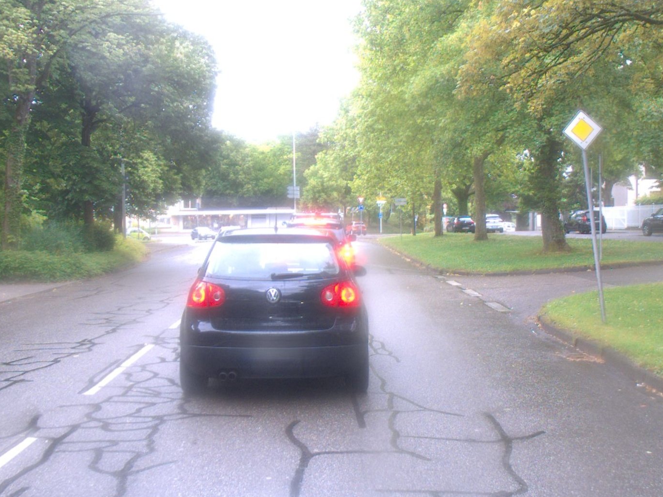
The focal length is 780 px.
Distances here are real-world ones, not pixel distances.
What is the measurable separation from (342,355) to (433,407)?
94cm

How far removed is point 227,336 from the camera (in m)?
6.55

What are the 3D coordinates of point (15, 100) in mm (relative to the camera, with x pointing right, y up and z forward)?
(-10510, 4695, 25841)

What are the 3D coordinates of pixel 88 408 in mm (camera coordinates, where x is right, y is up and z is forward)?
(-2050, -1284, 6627)

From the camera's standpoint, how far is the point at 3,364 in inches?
355

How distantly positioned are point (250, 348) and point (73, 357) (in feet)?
11.7

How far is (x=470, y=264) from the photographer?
82.2ft

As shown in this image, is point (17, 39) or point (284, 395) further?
point (17, 39)

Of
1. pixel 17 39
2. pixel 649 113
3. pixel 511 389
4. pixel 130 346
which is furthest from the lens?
pixel 649 113

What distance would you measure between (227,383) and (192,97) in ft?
84.4

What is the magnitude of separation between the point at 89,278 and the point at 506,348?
17.5 m

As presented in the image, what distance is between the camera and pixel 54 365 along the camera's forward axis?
8.78 meters

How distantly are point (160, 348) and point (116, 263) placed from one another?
63.8ft

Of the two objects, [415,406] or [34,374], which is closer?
[415,406]

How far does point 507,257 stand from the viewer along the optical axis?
26.4 metres

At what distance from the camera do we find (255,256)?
7405 mm

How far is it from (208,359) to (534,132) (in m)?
17.6

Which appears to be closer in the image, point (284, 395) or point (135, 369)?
point (284, 395)

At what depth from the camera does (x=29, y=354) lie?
380 inches

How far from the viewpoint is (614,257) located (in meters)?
22.6

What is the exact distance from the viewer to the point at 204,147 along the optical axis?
1329 inches

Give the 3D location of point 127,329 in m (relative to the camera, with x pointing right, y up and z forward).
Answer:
(-3.00, -1.14, 11.52)

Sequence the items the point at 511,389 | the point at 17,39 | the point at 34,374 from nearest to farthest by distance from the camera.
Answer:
the point at 511,389 → the point at 34,374 → the point at 17,39
